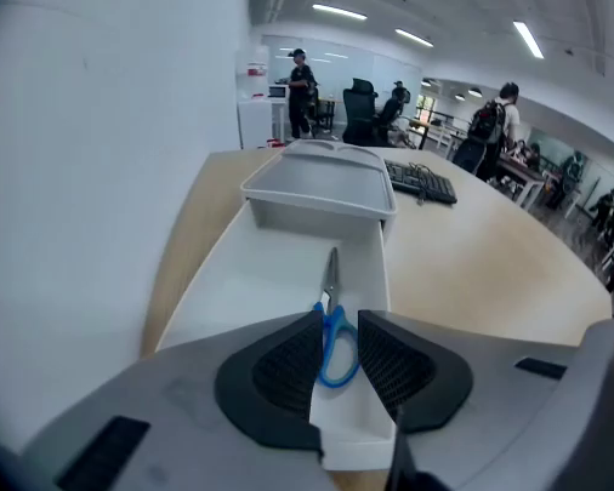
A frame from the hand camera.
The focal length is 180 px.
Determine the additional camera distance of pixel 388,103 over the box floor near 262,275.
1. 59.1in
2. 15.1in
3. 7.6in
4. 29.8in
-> 1
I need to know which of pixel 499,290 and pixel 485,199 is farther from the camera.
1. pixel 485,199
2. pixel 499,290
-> 1
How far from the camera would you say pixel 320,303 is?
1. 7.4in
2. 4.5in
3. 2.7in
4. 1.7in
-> 1
